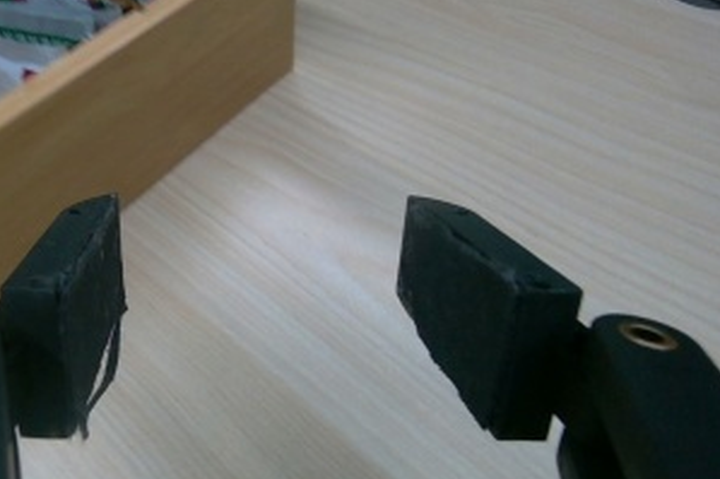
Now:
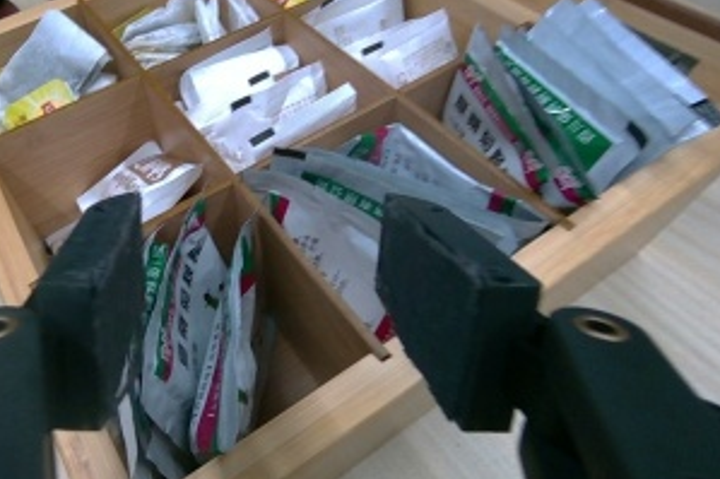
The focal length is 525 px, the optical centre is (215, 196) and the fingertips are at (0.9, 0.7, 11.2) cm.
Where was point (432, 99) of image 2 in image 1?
out of view
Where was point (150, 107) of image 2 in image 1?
out of view
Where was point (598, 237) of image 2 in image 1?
[160, 11]
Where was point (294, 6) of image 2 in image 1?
out of view
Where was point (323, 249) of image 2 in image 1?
out of view
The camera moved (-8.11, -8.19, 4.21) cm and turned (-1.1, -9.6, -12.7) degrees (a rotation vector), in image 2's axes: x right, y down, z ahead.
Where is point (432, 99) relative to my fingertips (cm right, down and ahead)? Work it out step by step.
Match in image 1: out of view, so can't triangulate
Depth ≈ 20.1 cm
Right of the camera = (x - centre x) · depth / focal length = (432 - 215) · 20.1 / 525 = 8.3 cm
Down from the camera = (y - centre y) · depth / focal length = (99 - 196) · 20.1 / 525 = -3.7 cm
Offset = (right, down, depth) - fingertips = (8.3, -3.7, 20.1) - (0.9, 0.7, 11.2) = (7.4, -4.4, 8.9) cm
Between the fingers? no
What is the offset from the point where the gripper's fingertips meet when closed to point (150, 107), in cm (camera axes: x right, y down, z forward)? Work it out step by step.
Match in image 1: out of view, so can't triangulate
Depth ≈ 22.4 cm
Right of the camera = (x - centre x) · depth / focal length = (150 - 215) · 22.4 / 525 = -2.8 cm
Down from the camera = (y - centre y) · depth / focal length = (107 - 196) · 22.4 / 525 = -3.8 cm
Offset = (right, down, depth) - fingertips = (-2.8, -3.8, 22.4) - (0.9, 0.7, 11.2) = (-3.7, -4.5, 11.2) cm
Between the fingers? no
